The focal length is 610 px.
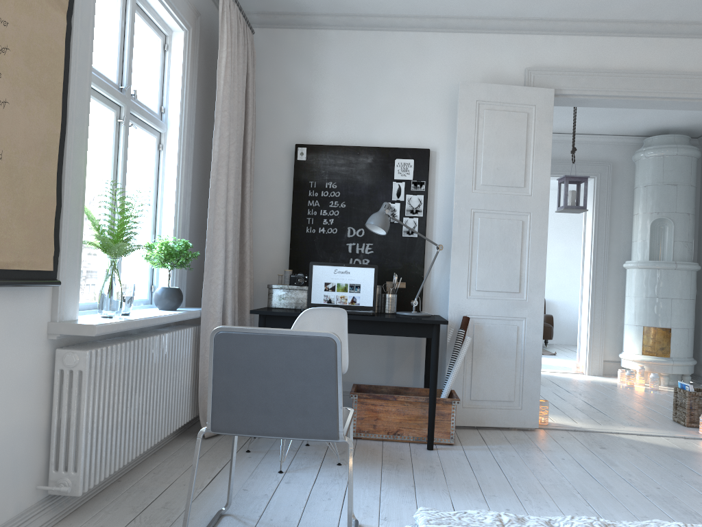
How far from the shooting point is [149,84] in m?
3.35

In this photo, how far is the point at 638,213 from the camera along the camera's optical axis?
268 inches

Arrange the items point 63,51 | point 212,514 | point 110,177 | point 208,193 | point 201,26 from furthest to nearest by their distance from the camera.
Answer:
point 208,193
point 201,26
point 110,177
point 212,514
point 63,51

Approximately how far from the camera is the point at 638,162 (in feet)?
22.6

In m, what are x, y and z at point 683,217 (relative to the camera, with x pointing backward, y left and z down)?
(-6.57, -3.60, -0.61)

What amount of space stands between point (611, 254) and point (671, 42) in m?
3.38

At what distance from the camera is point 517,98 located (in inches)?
163

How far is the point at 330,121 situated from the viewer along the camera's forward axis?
4.34 meters

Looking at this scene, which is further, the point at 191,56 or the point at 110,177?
the point at 191,56

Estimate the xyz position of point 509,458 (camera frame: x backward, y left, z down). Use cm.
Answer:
(-345, -90, 104)

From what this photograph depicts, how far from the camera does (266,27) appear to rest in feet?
14.4

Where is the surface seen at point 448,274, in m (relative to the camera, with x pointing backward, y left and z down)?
(-4.27, -0.68, 0.00)

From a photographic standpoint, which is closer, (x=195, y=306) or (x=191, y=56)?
(x=191, y=56)

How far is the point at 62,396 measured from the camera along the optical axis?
231cm

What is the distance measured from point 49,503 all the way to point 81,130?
143 cm

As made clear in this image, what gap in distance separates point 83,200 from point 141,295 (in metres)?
1.05

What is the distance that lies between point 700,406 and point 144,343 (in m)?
4.02

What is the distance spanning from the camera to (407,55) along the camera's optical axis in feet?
14.2

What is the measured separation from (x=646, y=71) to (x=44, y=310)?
4.00 metres

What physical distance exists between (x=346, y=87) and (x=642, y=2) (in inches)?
77.9

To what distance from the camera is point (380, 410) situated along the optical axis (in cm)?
369

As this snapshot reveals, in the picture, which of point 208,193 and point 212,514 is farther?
point 208,193

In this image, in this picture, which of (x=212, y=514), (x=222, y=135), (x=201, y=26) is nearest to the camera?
(x=212, y=514)
